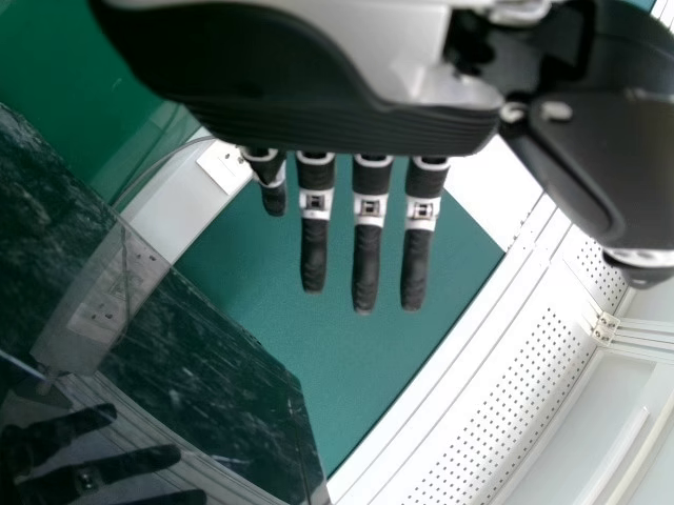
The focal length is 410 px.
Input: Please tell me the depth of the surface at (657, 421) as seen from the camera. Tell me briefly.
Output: 42.5 cm or so.
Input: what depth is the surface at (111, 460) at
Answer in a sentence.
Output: I'd estimate 9.3 cm.
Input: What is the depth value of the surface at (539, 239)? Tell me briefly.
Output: About 60.9 cm from the camera.
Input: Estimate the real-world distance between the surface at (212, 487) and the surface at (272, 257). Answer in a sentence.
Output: I get 43.5 cm.
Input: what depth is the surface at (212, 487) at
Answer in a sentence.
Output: I'd estimate 11.3 cm.
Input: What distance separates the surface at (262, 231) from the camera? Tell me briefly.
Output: Roughly 54.0 cm.
